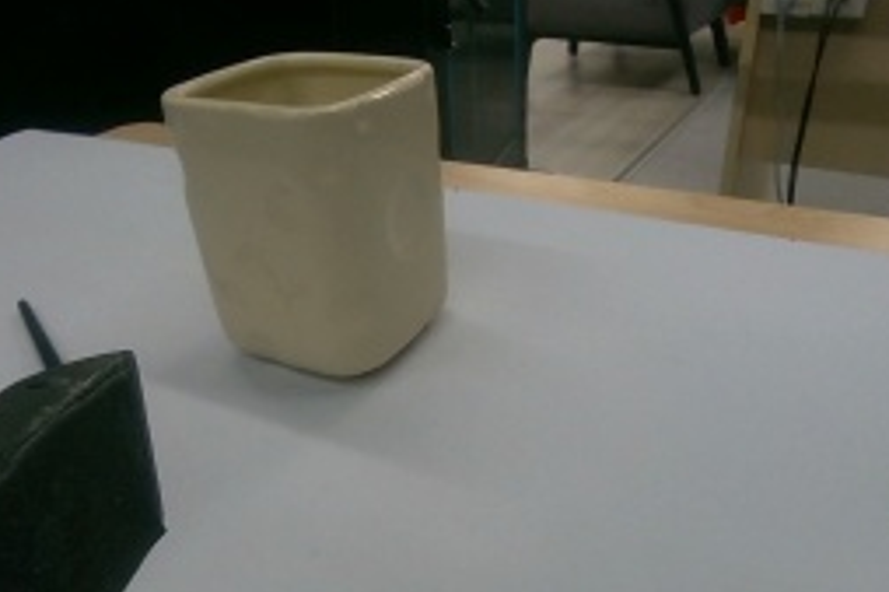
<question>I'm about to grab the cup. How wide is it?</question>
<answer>9.6 cm</answer>
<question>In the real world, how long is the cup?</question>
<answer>13.7 cm</answer>
